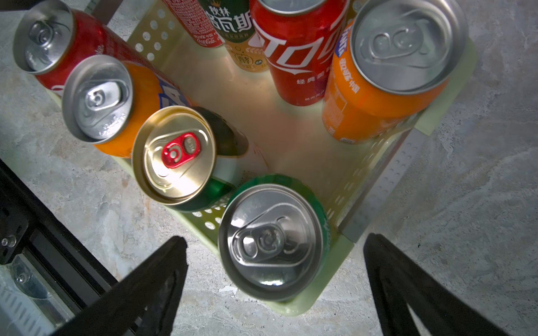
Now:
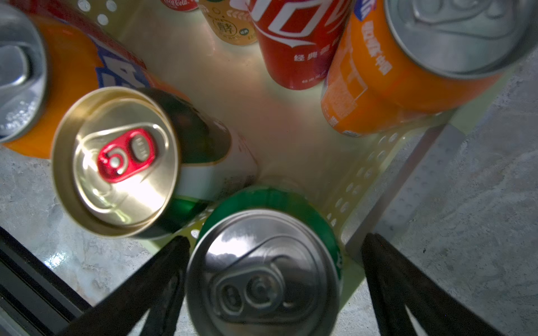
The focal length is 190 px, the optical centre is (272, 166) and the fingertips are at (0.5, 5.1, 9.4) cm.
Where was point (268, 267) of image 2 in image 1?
[274, 225]
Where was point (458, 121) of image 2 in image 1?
[421, 126]
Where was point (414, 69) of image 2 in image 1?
[373, 89]
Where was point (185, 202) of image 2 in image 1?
[217, 184]
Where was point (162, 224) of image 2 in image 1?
[200, 200]
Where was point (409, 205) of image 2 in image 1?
[385, 190]
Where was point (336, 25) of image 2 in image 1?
[327, 58]
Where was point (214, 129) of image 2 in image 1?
[237, 134]
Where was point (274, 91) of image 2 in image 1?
[283, 107]
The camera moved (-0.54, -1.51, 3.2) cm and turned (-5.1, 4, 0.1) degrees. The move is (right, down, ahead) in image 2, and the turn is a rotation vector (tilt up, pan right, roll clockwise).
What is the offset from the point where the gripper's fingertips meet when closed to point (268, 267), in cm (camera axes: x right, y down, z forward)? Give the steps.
Match in image 1: (274, 225)
Lens distortion: small
With the camera's turn undone = (274, 225) rotated by (5.1, -4, -0.1) degrees = (261, 207)
Disparity in y = 207 - 267 = -60 px
Pixels from centre = 207 - 166 = 41 px
Depth = (focal length × move down - pixels from centre × move ahead) / disparity = (190 × (-1.51) - 41 × 3.2) / (-60) = (-286.9 - 131.2) / (-60) = -418.1 / (-60) = 7.0 cm
Right of the camera ≈ -0.2 cm
Down from the camera ≈ 3.5 cm
Offset = (right, down, depth) - fingertips = (-0.2, 3.5, 7.0) - (0.5, 5.1, 9.4) = (-0.7, -1.6, -2.4) cm
Is that point where the fingertips would close? no
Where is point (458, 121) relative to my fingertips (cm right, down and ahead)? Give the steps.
Match in image 1: (421, 126)
Lens distortion: small
With the camera's turn undone = (421, 126) rotated by (5.1, -4, -0.1) degrees = (404, 110)
Disparity in x = 404 - 458 = -54 px
Pixels from centre = 404 - 272 = 132 px
Depth = (focal length × move right - pixels from centre × move ahead) / disparity = (190 × (-0.54) - 132 × 3.2) / (-54) = (-102.6 - 422.4) / (-54) = -525 / (-54) = 9.7 cm
Right of the camera = (x - centre x) × depth / focal length = (458 - 272) × 9.7 / 190 = 9.5 cm
Down from the camera = (y - centre y) × depth / focal length = (121 - 166) × 9.7 / 190 = -2.3 cm
Offset = (right, down, depth) - fingertips = (9.5, -2.3, 9.7) - (0.5, 5.1, 9.4) = (9.0, -7.4, 0.3) cm
Is that point where the fingertips would close? no
